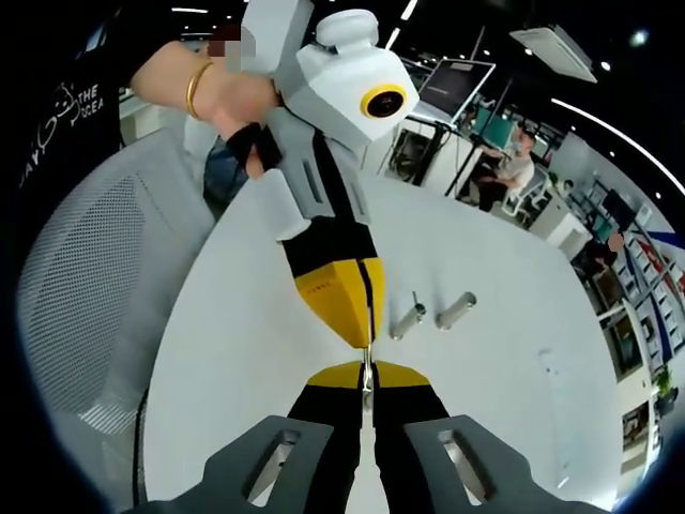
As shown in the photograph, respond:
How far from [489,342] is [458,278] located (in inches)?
4.70

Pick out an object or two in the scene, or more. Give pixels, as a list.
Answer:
- thin cotter pin (366, 357)

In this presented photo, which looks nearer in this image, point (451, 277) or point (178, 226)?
point (178, 226)

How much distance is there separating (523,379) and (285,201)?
395 mm

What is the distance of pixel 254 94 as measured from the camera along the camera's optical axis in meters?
0.10

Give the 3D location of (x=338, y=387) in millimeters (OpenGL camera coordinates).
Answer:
(-7, -52, -83)

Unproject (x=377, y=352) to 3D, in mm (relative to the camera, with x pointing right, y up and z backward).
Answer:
(24, -100, -234)

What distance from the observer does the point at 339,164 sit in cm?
13.6

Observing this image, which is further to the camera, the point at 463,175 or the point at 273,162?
the point at 463,175

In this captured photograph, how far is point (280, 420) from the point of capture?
5.4 centimetres

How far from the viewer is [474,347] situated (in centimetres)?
27.0

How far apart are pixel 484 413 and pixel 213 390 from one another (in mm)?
307

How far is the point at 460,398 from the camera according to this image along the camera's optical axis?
0.704 ft

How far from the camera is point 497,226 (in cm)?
55.9

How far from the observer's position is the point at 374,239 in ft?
1.18

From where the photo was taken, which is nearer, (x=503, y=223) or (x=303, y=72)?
(x=303, y=72)

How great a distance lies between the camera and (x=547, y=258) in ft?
1.87

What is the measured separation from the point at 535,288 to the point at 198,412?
2.134 feet
